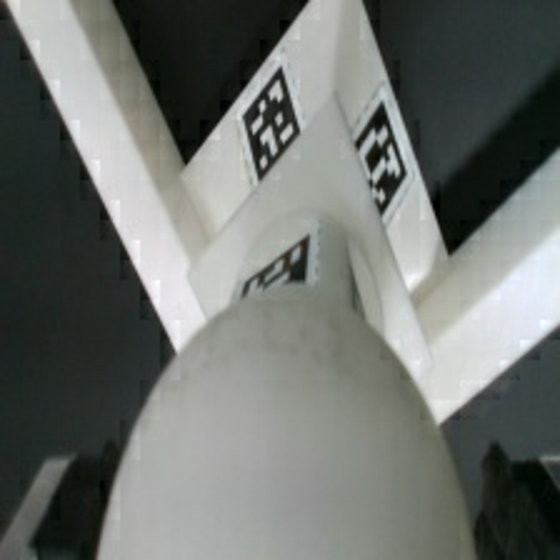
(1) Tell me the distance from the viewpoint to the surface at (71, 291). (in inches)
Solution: 8.0 in
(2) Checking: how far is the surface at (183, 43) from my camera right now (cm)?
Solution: 17.2 cm
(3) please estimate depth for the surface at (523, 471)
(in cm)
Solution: 7.6 cm
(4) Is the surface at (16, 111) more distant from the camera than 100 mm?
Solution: yes
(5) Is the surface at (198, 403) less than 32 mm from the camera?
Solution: no
